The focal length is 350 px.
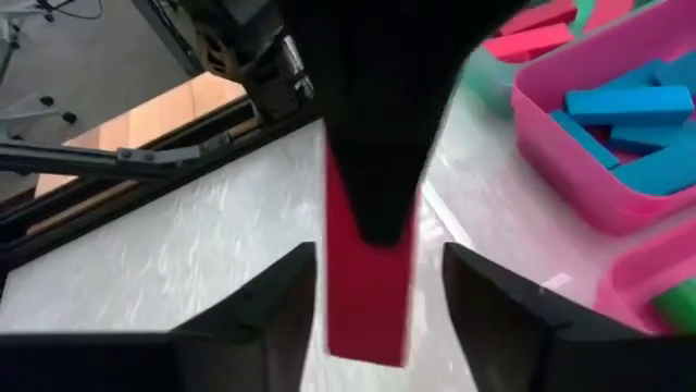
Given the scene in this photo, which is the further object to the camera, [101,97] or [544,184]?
[101,97]

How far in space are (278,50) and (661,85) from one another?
31.8 centimetres

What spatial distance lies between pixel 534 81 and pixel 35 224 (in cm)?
54.4

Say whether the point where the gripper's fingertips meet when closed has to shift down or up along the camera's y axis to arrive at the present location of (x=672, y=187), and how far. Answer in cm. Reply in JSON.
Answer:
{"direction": "up", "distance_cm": 2.4}

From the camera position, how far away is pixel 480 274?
81mm

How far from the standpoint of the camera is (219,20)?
0.26 m

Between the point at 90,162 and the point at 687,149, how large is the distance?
48.2 cm

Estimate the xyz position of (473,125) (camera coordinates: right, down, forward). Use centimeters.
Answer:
(11.8, -6.6, 32.8)

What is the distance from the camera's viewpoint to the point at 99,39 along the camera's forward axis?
2266 mm

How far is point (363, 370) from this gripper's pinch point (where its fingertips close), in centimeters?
16.7

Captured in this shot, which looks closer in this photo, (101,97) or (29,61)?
(101,97)

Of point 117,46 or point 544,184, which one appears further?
point 117,46

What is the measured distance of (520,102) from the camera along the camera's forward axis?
0.841 ft

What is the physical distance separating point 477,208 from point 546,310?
0.755 feet

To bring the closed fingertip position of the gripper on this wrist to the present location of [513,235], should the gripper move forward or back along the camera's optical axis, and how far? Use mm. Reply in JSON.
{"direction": "forward", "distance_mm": 155}

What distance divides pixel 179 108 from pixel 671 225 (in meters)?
0.52

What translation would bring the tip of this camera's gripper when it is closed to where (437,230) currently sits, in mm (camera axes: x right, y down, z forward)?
(62, 8, 174)

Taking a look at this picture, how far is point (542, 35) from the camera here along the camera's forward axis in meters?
0.34

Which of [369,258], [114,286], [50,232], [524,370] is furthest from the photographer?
[50,232]

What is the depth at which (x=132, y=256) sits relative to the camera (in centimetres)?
35.6

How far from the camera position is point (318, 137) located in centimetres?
37.4

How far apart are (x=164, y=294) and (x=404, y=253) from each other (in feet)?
0.98

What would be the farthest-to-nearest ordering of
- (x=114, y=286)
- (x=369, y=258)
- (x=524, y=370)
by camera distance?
(x=114, y=286)
(x=369, y=258)
(x=524, y=370)

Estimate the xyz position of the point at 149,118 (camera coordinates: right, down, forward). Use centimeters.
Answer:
(-26.8, -10.7, 47.6)

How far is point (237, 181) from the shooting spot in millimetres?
372

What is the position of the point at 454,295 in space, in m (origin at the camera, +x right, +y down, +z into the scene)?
(0.028, 0.026, 0.093)

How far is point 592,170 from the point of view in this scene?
216 millimetres
